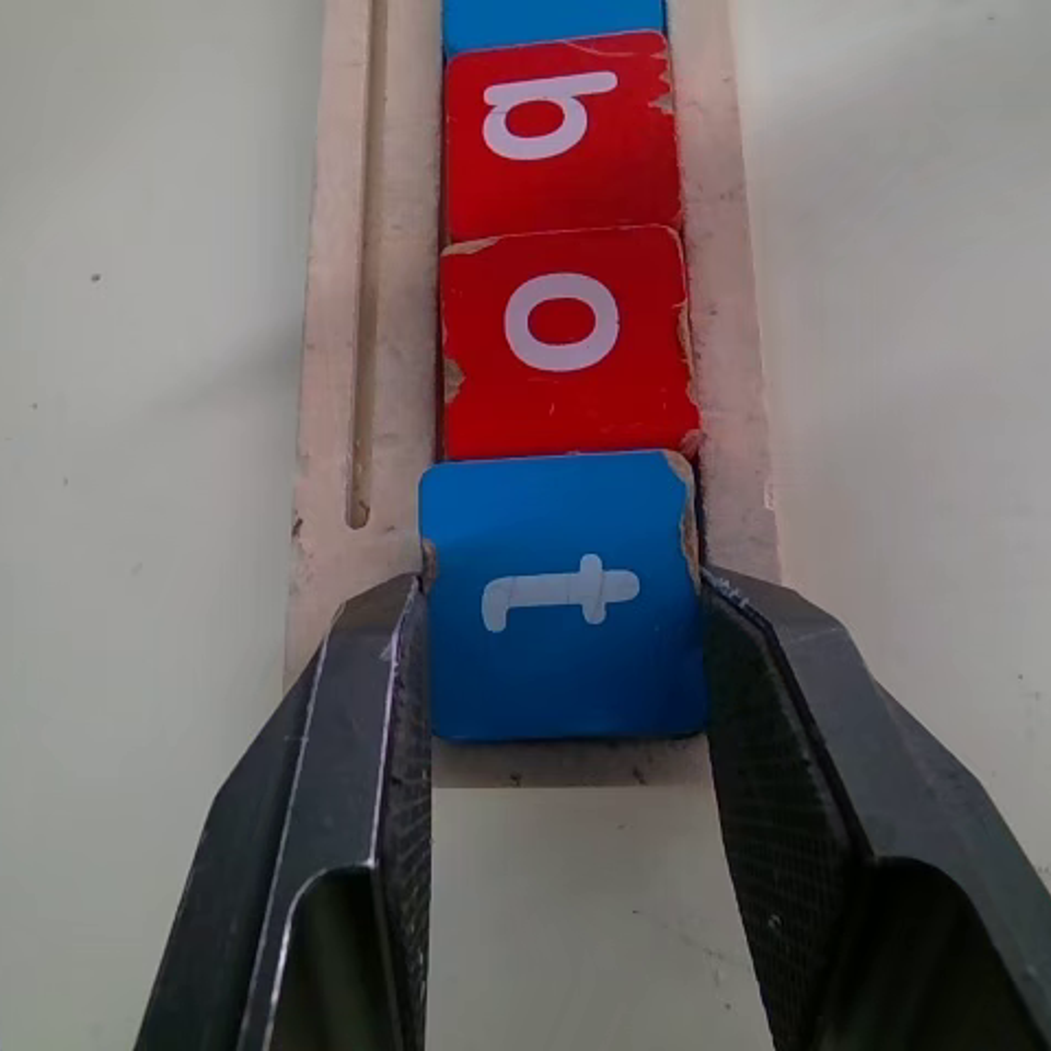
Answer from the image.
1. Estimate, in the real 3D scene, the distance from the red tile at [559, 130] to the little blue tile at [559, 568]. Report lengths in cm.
6.4 cm
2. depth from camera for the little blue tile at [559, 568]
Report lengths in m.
0.097 m
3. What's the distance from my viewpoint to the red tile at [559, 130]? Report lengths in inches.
4.7 in
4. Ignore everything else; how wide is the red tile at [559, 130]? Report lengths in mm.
32 mm
